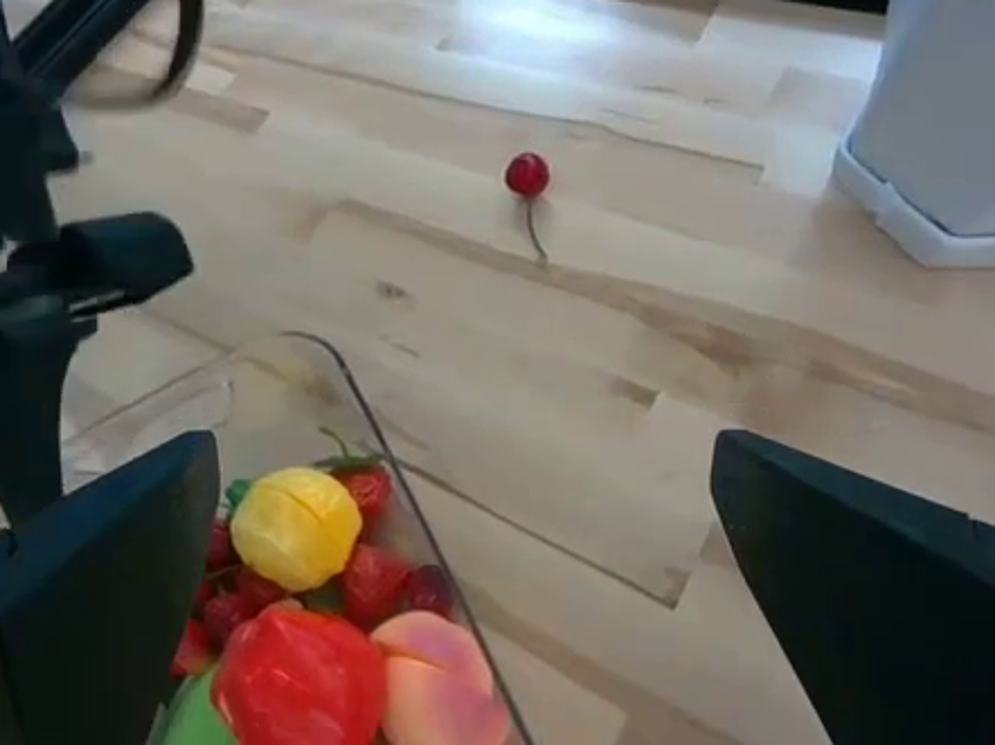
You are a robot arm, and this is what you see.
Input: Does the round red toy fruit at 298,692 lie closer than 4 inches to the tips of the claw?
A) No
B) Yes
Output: A
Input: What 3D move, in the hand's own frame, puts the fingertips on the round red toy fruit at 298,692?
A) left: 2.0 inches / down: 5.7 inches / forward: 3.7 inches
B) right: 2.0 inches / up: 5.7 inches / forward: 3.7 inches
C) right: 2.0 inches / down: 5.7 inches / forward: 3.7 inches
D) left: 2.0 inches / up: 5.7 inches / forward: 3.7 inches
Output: A
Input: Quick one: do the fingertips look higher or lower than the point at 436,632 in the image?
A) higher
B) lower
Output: A
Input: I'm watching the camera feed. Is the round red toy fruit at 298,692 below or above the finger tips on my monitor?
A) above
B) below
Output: B
